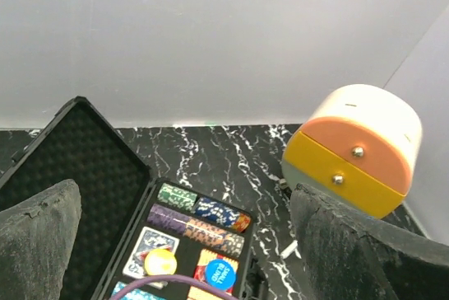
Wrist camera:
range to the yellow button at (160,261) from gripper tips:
44.2 centimetres
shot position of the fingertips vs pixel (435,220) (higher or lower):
higher
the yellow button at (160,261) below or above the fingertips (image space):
below
